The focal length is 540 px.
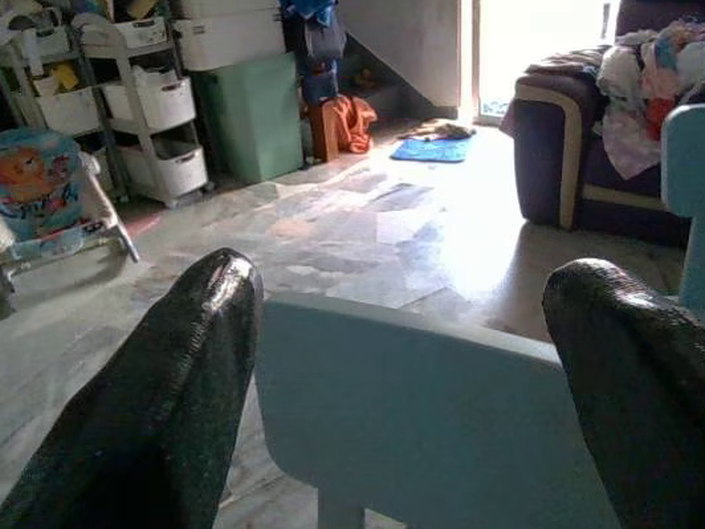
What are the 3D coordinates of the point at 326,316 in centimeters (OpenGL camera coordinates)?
(-2.2, -4.4, -45.0)

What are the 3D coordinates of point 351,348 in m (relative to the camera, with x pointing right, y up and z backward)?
(0.000, -0.070, -0.446)

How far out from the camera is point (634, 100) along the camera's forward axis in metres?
1.58

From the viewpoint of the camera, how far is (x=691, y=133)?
85.1cm

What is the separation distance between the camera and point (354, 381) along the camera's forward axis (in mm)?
455

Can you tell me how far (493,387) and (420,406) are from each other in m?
0.07

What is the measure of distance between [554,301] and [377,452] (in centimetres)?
39.9

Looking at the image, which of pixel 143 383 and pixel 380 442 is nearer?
pixel 143 383

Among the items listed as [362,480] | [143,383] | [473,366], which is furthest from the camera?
[362,480]

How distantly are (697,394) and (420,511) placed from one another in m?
0.45

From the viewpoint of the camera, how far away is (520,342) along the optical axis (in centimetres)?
39.1

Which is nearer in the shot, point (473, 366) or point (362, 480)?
point (473, 366)

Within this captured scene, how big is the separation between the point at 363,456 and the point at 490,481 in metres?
0.11

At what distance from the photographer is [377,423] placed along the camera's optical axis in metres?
0.46

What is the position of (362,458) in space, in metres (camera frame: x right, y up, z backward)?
(0.009, -0.171, -0.477)

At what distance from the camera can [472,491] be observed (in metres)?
0.43

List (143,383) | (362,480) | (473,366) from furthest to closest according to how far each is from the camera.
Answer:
(362,480) → (473,366) → (143,383)

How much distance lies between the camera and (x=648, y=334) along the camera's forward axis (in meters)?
0.07

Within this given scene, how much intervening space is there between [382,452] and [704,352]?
0.42 m

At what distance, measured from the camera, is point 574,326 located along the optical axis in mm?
91

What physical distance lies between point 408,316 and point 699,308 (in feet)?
2.67

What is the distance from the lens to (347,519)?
0.53m

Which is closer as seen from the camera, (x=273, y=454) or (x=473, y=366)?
(x=473, y=366)
